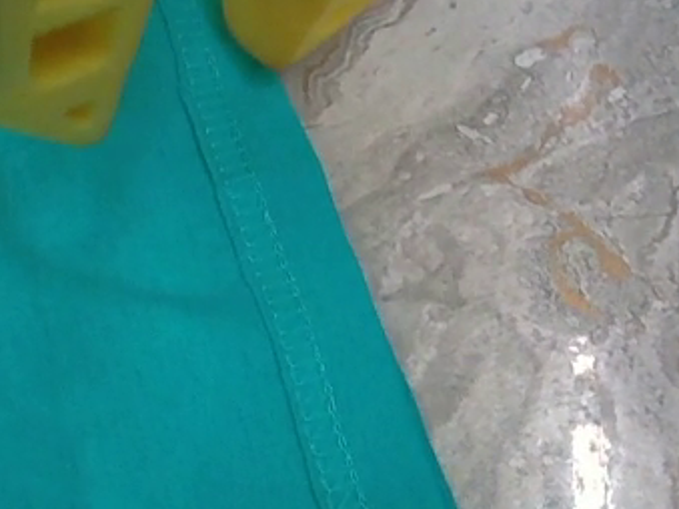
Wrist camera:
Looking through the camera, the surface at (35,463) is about 11.3 centimetres away.
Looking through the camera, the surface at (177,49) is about 14.2 centimetres away.
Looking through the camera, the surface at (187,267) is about 12.6 centimetres away.
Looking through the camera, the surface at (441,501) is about 11.6 centimetres away.
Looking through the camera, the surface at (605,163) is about 14.3 centimetres away.
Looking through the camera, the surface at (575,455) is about 12.2 centimetres away.
